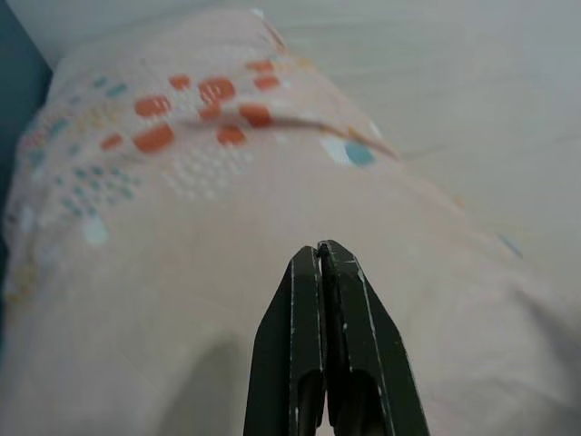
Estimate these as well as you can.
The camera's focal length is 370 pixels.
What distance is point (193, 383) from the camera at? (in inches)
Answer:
7.5 in
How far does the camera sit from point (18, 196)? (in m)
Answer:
0.300 m
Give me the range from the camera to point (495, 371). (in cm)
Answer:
17.4 cm
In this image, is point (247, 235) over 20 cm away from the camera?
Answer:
yes
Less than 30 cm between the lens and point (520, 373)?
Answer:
yes
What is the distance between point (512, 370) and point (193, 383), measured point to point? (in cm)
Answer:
15.6 cm
